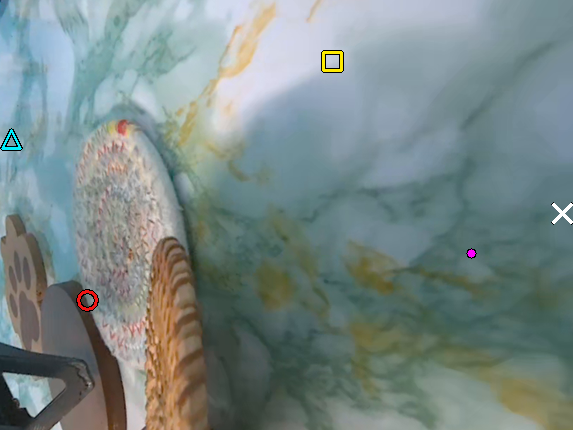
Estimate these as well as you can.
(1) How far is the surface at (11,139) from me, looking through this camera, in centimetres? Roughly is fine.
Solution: 33 cm
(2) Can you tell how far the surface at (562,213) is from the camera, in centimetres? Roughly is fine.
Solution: 9 cm
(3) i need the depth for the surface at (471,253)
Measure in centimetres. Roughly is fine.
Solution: 10 cm
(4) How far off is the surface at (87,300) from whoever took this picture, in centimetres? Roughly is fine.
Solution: 23 cm
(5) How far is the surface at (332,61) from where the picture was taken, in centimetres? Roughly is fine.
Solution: 12 cm
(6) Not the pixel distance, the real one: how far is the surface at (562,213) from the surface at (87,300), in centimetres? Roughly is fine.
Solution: 21 cm
